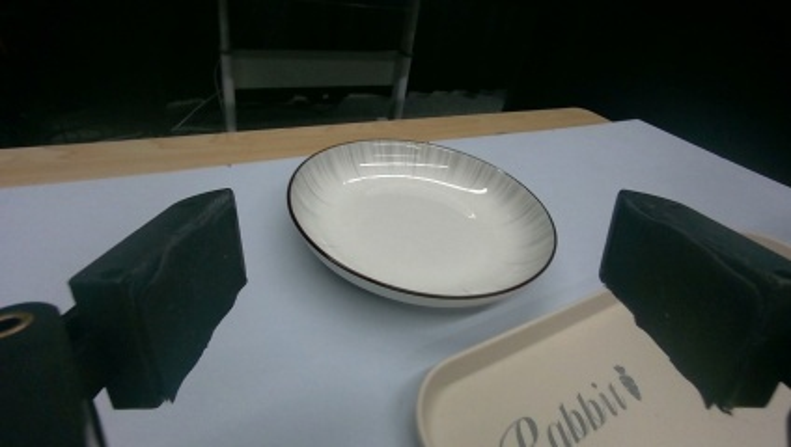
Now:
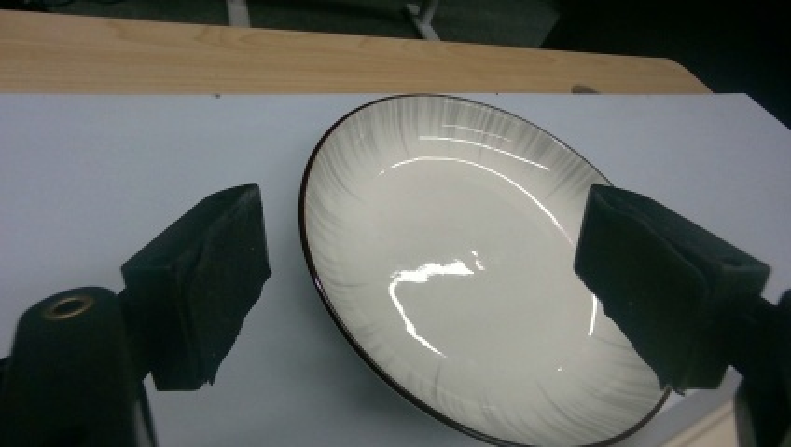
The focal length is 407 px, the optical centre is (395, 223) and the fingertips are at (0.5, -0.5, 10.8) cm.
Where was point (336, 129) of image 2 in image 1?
[306, 164]
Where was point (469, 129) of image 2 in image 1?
[402, 159]
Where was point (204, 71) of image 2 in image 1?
[217, 158]
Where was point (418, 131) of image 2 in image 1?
[366, 163]
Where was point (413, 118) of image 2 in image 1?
[361, 155]
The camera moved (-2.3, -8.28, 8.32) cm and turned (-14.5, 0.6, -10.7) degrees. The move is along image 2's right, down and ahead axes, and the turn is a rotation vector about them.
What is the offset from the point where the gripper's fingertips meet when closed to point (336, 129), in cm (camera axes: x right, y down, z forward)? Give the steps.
Same point in image 1: (306, 164)
Lens distortion: small
With the camera's turn undone = (306, 164) rotated by (14.5, -0.6, 10.7) degrees = (318, 35)
Disparity in y = 35 - 129 = -94 px
Pixels from centre = 35 - 223 = -188 px
Depth = (focal length × move down - pixels from centre × move ahead) / disparity = (407 × (-8.28) - (-188) × 8.32) / (-94) = (-3369.96 - (-1564.16)) / (-94) = -1805.8 / (-94) = 19.2 cm
Right of the camera = (x - centre x) × depth / focal length = (336 - 395) × 19.2 / 407 = -2.8 cm
Down from the camera = (y - centre y) × depth / focal length = (129 - 223) × 19.2 / 407 = -4.4 cm
From the fingertips = (right, down, depth) - fingertips = (-2.8, -4.4, 19.2) - (0.5, -0.5, 10.8) = (-3.3, -3.9, 8.4) cm
Between the fingers? no
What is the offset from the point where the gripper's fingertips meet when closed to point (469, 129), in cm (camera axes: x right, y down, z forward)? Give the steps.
Same point in image 1: (402, 159)
Lens distortion: small
With the camera's turn undone = (402, 159) rotated by (14.5, -0.6, 10.7) degrees = (421, 50)
Disparity in y = 50 - 129 = -79 px
Pixels from centre = 50 - 223 = -173 px
Depth = (focal length × move down - pixels from centre × move ahead) / disparity = (407 × (-8.28) - (-173) × 8.32) / (-79) = (-3369.96 - (-1439.36)) / (-79) = -1930.6 / (-79) = 24.4 cm
Right of the camera = (x - centre x) × depth / focal length = (469 - 395) × 24.4 / 407 = 4.4 cm
Down from the camera = (y - centre y) × depth / focal length = (129 - 223) × 24.4 / 407 = -5.6 cm
From the fingertips = (right, down, depth) - fingertips = (4.4, -5.6, 24.4) - (0.5, -0.5, 10.8) = (3.9, -5.1, 13.6) cm
Between the fingers? no
